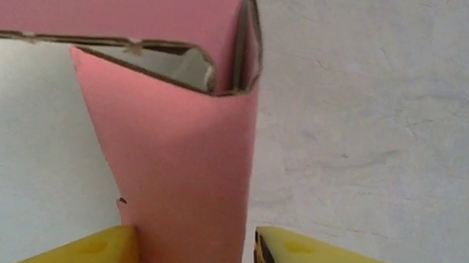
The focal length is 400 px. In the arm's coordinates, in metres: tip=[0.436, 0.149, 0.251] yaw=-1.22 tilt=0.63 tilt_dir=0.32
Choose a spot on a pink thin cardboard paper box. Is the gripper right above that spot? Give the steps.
Pink thin cardboard paper box: at (177, 139)
Where the gripper would land: (196, 247)
Gap right in the image ≈ -0.003 m
Gap up in the image ≈ 0.023 m
Image right, in the arm's axes = (cos(yaw), sin(yaw)) = (cos(-1.22), sin(-1.22)) = (0.344, -0.939)
Image up, in the arm's axes = (-sin(yaw), cos(yaw)) = (0.939, 0.344)
Move = gap right * image right + gap up * image up = -0.003 * (0.344, -0.939) + 0.023 * (0.939, 0.344) = (0.021, 0.011) m
Target = tip + move = (0.436, 0.149) + (0.021, 0.011) = (0.457, 0.160) m
Length of the move = sqrt(0.021^2 + 0.011^2) = 0.024 m
Lined up (within 0.02 m)? 0.024 >= 0.02, so no
